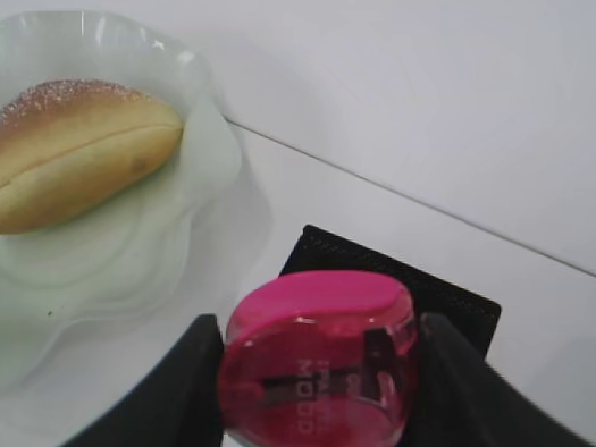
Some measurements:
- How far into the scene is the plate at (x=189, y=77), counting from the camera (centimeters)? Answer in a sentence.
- From where the picture was taken, the plate at (x=189, y=77) is about 32.9 centimeters away.
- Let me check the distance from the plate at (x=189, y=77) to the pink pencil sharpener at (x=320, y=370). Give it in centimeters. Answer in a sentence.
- The estimated distance from the pink pencil sharpener at (x=320, y=370) to the plate at (x=189, y=77) is 25.8 centimeters.
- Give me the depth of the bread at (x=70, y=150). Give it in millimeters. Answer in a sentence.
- From where the picture was taken, the bread at (x=70, y=150) is about 292 millimeters away.
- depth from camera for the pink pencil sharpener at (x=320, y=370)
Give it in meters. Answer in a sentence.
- The distance from the camera to the pink pencil sharpener at (x=320, y=370) is 0.108 meters.
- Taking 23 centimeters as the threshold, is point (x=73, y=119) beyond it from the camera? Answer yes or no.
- Yes
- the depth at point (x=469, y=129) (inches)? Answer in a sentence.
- Along the camera's viewing axis, point (x=469, y=129) is 13.3 inches out.
